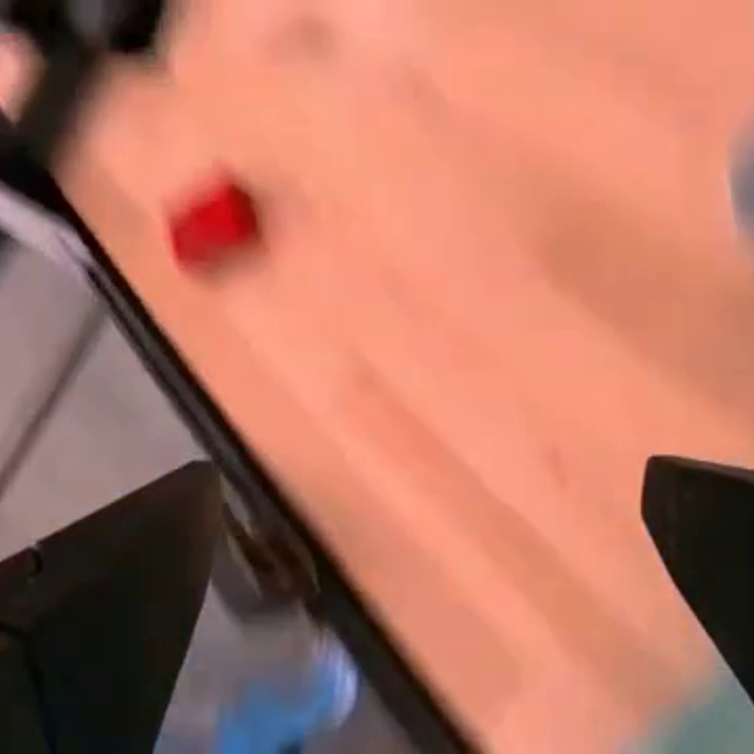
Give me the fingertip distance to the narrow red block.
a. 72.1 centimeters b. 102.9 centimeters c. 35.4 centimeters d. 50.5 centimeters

c

